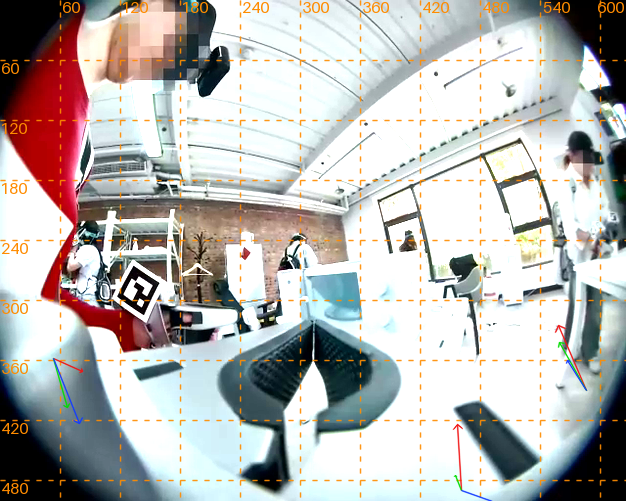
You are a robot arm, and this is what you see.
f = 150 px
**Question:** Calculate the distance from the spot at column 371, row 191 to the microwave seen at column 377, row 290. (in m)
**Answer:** 3.52

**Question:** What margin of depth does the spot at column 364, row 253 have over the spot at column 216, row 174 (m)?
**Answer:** 1.37

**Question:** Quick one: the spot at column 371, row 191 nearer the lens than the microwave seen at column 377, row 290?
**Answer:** No.

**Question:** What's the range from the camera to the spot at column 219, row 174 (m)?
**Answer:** 2.25

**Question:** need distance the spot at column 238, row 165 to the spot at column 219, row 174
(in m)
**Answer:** 0.46

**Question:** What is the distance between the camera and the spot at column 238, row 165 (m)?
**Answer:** 2.17

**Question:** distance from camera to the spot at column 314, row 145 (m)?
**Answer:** 2.03

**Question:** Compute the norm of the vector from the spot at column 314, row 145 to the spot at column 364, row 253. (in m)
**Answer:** 2.66

